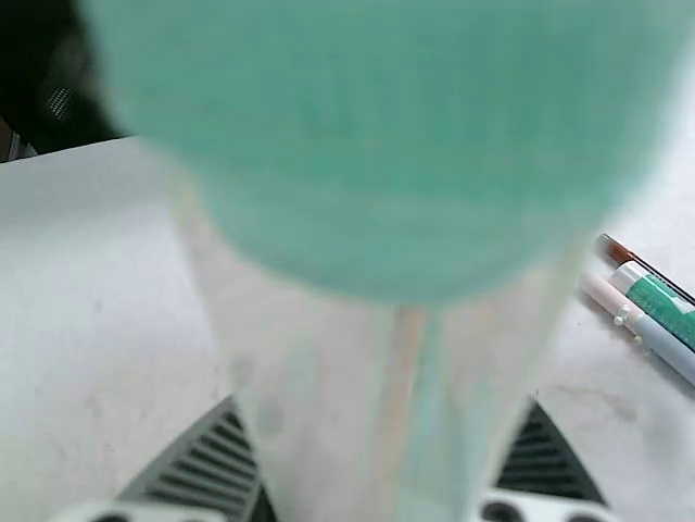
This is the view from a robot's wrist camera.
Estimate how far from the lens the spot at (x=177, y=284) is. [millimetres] It's roughly 295 millimetres from the lens.
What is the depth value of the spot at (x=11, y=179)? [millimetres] About 373 millimetres.
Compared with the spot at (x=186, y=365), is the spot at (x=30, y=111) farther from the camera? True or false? True
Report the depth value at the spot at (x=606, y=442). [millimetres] It's 223 millimetres away.
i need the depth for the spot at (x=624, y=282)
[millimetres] 276 millimetres.
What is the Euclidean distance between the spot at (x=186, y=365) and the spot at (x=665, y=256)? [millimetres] Around 287 millimetres.
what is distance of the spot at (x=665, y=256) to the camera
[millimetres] Roughly 300 millimetres from the viewpoint.
